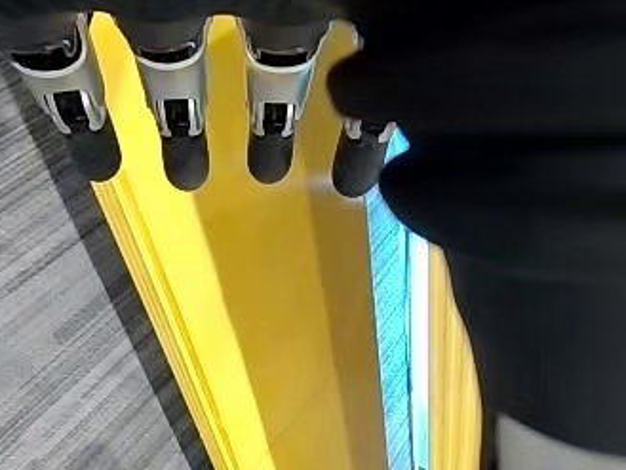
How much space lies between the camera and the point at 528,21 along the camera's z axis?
0.174 ft

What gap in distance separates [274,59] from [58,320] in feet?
2.432

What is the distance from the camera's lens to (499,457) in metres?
0.083

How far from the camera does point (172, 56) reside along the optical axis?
140 mm

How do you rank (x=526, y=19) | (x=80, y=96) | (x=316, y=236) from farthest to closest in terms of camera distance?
(x=316, y=236) > (x=80, y=96) > (x=526, y=19)

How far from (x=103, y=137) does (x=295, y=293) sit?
0.764 metres

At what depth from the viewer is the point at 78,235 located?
2.603 feet

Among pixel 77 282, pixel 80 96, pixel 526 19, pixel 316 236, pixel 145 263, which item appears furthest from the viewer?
pixel 316 236

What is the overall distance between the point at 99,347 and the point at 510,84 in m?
0.879

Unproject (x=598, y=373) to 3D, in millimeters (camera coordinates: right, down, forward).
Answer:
(29, 14, 66)

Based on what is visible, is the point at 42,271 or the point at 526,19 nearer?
the point at 526,19

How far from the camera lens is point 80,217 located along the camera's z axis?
0.794 m

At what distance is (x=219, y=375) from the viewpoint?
80.2 cm

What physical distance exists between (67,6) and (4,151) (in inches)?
27.55

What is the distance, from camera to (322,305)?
0.981 metres

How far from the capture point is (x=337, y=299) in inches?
40.00

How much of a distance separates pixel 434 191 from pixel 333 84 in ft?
0.063

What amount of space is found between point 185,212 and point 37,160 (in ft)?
0.701

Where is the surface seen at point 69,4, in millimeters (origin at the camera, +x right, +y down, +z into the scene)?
(-35, -33, 86)

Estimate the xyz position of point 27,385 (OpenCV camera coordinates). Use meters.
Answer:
(-0.390, 0.204, 0.752)

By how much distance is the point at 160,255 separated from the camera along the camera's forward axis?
680 millimetres

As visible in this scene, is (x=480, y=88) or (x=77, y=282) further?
(x=77, y=282)
